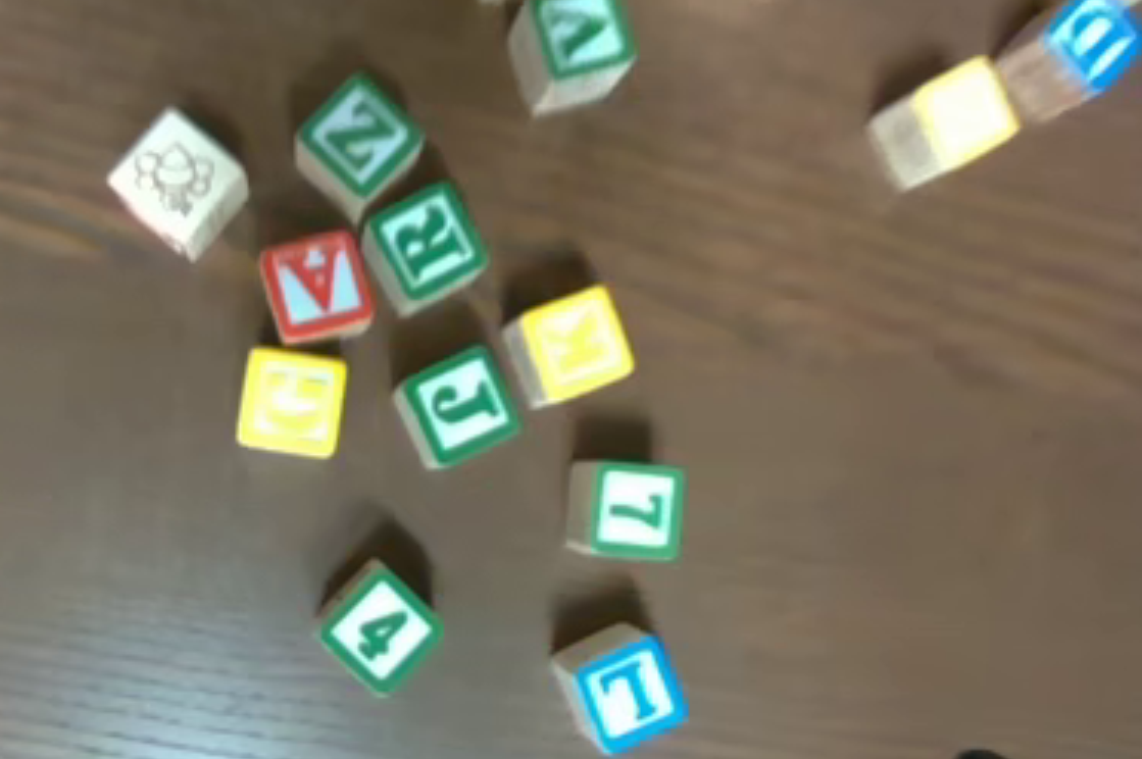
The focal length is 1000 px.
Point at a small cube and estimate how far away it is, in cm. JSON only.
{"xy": [571, 41], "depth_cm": 31.9}
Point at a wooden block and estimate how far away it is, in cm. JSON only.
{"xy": [359, 142], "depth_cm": 30.9}
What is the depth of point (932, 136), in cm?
33.7
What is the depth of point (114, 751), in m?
0.325
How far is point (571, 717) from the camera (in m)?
0.348
